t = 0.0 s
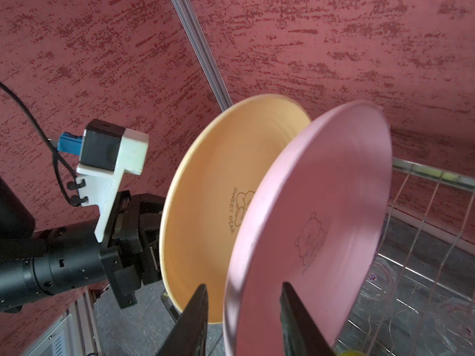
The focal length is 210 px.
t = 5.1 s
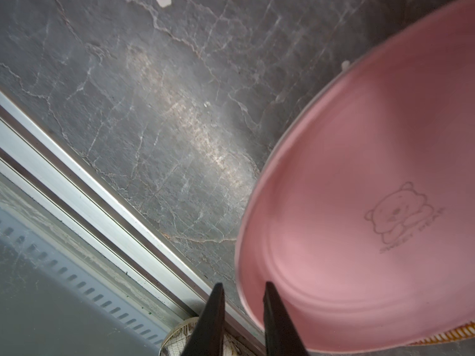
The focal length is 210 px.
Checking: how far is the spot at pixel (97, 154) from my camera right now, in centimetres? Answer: 15.3 centimetres
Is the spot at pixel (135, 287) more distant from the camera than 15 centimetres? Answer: yes
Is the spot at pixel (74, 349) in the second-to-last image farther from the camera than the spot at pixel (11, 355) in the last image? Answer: yes
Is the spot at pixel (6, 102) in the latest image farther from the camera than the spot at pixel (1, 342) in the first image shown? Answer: no
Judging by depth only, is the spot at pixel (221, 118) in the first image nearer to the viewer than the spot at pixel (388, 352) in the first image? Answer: yes
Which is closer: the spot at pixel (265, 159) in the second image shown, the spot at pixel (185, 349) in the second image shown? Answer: the spot at pixel (185, 349) in the second image shown
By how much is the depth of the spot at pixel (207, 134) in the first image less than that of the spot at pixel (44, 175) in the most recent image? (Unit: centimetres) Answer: 2.9 centimetres
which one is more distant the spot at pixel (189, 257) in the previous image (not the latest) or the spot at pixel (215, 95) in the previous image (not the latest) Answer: the spot at pixel (215, 95) in the previous image (not the latest)
